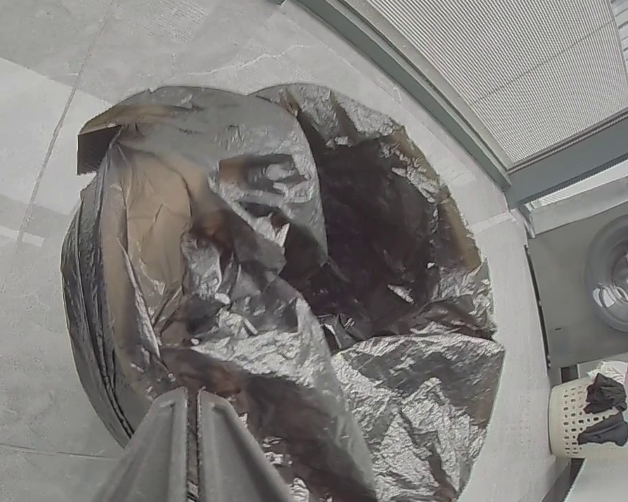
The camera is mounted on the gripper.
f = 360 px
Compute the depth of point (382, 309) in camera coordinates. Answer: around 28.6 cm
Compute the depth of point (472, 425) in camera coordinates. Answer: around 21.8 cm
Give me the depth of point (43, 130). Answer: around 27.6 cm
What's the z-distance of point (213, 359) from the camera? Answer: around 8.6 cm
